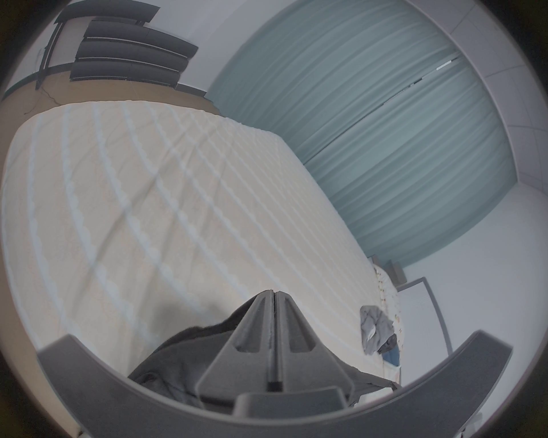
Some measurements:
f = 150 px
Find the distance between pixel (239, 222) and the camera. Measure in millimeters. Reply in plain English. Along the camera's viewing axis, pixel (239, 222) is 336 mm out.
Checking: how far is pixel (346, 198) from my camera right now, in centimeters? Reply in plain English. In camera coordinates, pixel (346, 198) has a depth of 139.9 cm.
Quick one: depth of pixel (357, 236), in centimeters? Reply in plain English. Pixel (357, 236) appears at a camera distance of 150.3 cm.
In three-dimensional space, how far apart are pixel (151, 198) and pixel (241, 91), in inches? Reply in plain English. Straight-line distance, pixel (151, 198) to pixel (241, 91): 78.0 in.
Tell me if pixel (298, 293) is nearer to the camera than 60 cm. yes
